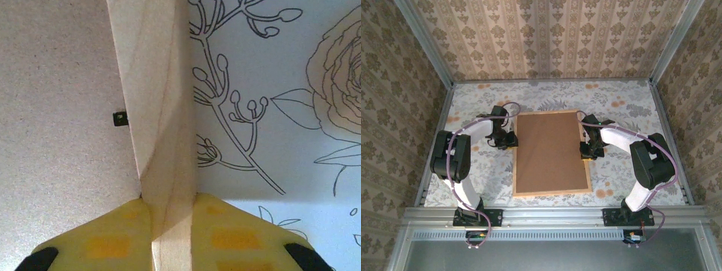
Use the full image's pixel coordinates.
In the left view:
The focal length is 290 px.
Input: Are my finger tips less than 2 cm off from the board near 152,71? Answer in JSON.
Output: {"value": false}
